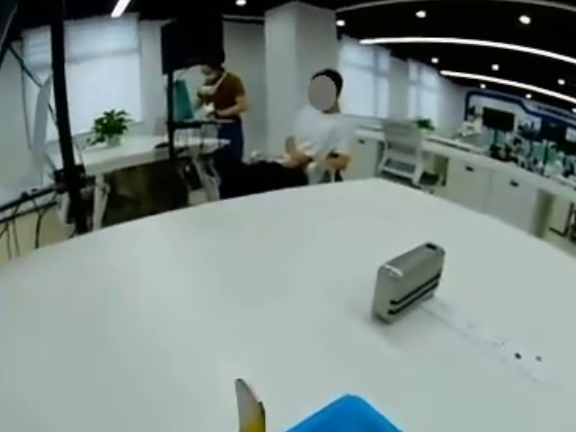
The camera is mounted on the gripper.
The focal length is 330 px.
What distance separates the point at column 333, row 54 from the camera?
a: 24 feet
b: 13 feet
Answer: b
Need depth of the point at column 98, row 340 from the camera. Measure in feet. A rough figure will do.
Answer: 1 foot
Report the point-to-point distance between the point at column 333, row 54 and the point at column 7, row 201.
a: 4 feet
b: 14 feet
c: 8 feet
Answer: b
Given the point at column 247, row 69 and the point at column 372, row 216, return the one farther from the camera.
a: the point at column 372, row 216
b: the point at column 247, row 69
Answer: b
